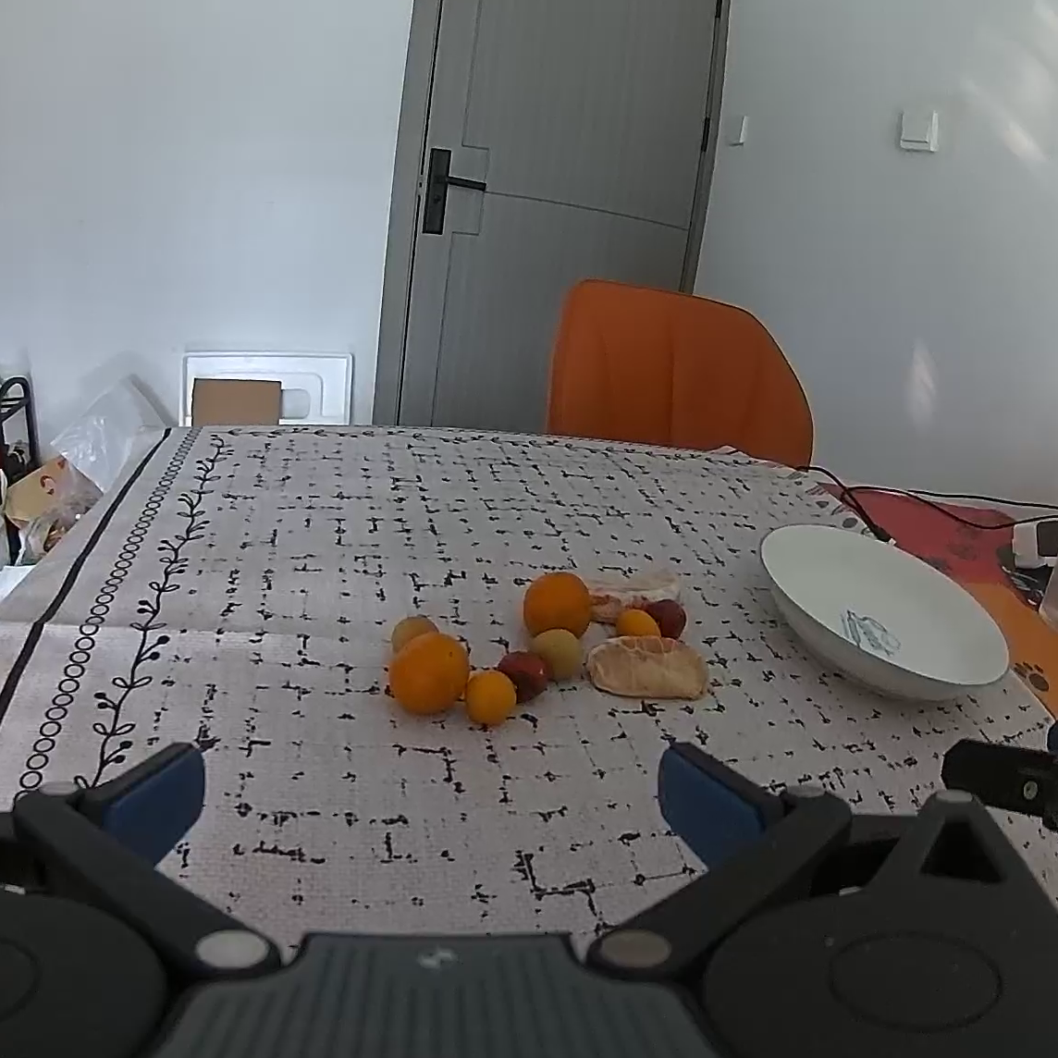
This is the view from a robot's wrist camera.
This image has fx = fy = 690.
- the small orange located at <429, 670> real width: 0.036 metres
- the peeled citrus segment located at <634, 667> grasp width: 0.033 metres
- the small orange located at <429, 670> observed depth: 0.309 metres
